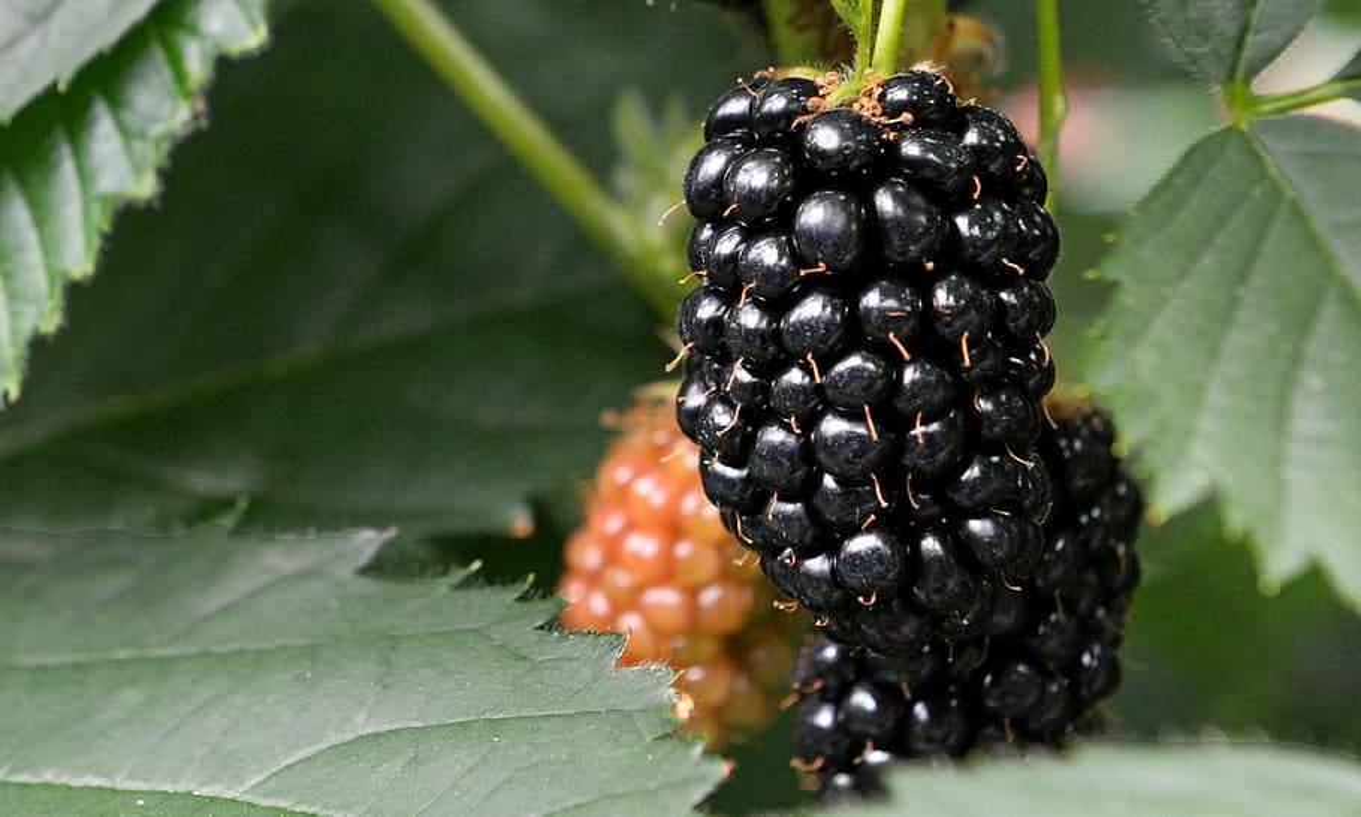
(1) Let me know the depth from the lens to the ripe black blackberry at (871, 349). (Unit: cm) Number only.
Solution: 11.9
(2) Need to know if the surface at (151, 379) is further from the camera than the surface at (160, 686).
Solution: Yes
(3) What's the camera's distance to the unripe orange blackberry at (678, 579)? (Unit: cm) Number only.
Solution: 15.4
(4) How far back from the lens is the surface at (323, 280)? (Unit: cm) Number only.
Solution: 19.0
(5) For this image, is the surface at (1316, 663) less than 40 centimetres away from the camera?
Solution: Yes
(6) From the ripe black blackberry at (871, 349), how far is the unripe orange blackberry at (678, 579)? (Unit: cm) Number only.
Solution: 3.9
